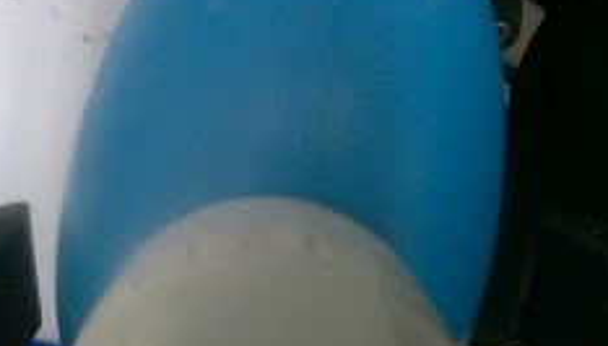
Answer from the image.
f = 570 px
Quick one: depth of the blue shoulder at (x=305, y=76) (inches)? 2.8 inches
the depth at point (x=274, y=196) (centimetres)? 7.0 centimetres
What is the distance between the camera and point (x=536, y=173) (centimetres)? 39.5 centimetres
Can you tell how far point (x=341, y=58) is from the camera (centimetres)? 7.3 centimetres
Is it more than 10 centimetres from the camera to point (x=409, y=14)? No
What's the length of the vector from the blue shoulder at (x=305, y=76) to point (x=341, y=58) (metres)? 0.005 metres
